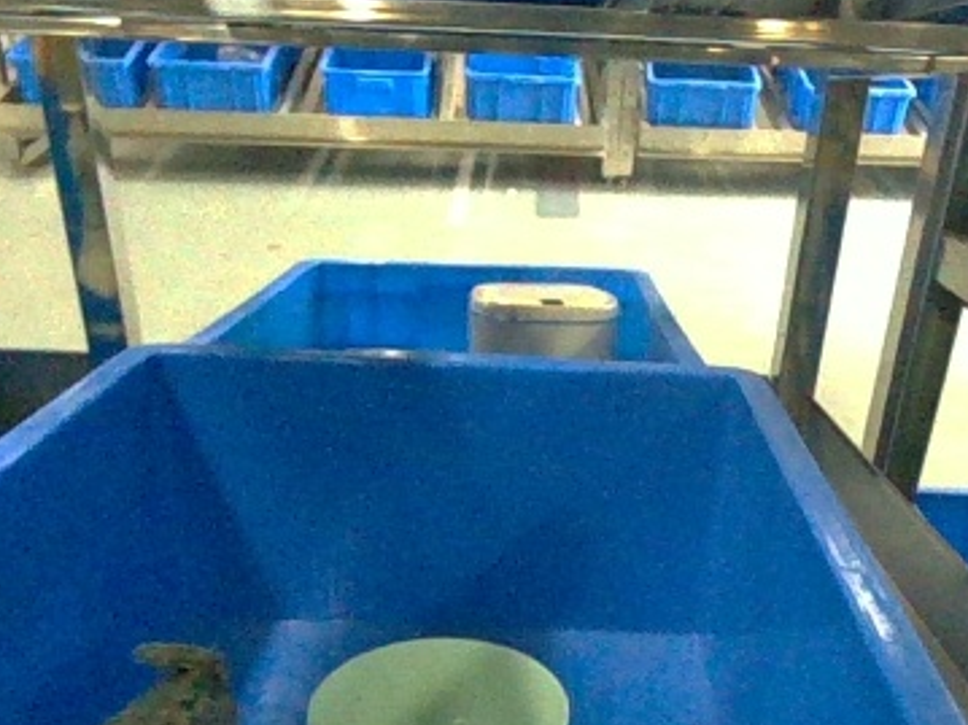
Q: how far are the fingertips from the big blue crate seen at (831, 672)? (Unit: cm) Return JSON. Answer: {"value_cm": 29.7}
